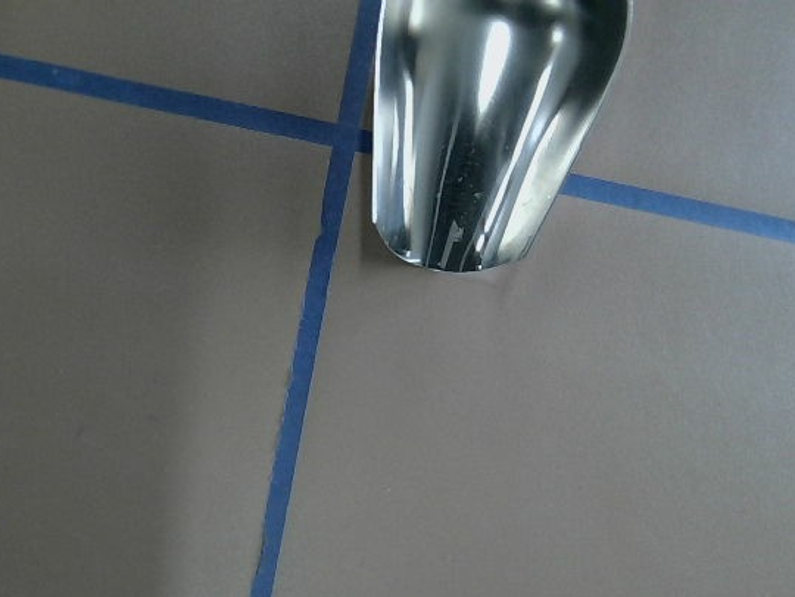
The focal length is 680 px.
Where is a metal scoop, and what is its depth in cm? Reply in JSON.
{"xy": [458, 148], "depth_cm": 28.5}
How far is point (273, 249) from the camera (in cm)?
30.4
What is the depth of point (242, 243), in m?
0.303
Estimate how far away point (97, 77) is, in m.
0.292
